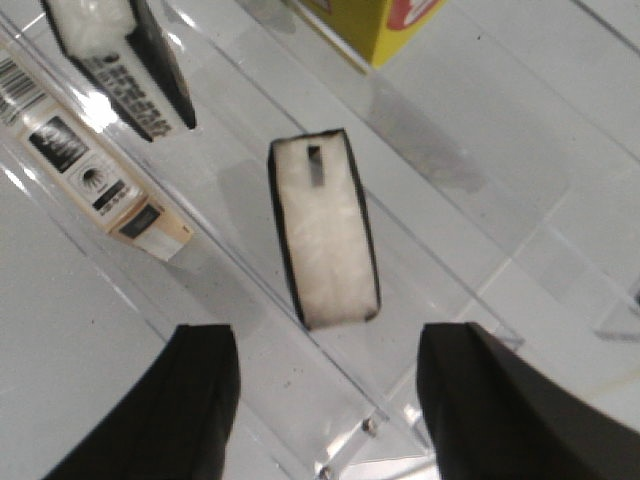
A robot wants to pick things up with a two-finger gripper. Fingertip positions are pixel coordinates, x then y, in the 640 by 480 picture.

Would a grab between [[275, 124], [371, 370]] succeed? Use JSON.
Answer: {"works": true}

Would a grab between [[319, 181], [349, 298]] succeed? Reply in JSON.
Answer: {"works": false, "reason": "too_narrow"}

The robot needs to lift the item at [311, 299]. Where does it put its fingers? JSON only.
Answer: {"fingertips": [[247, 258], [391, 225]]}

